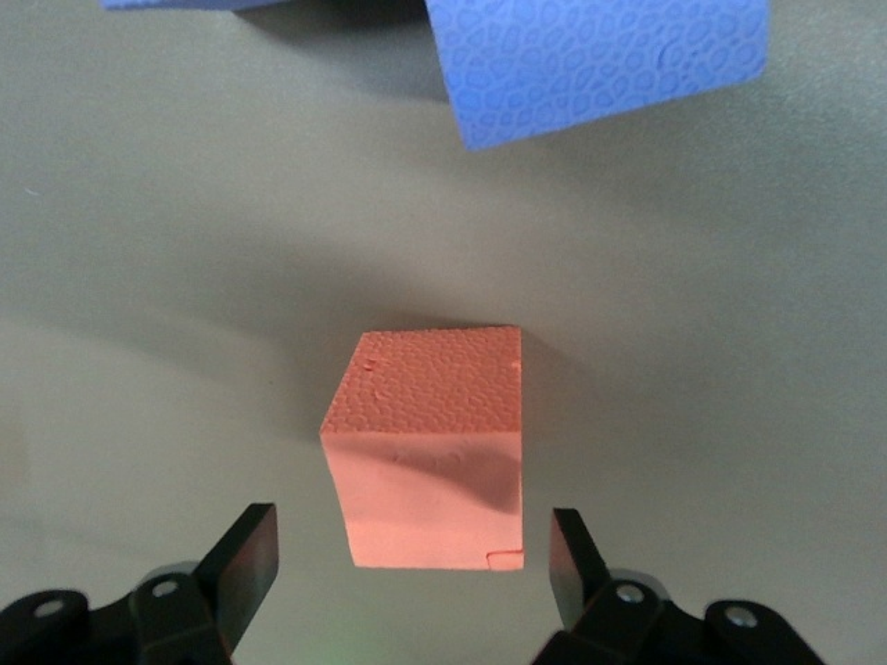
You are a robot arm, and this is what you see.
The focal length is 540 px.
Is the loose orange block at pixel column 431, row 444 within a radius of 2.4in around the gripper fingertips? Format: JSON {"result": true}
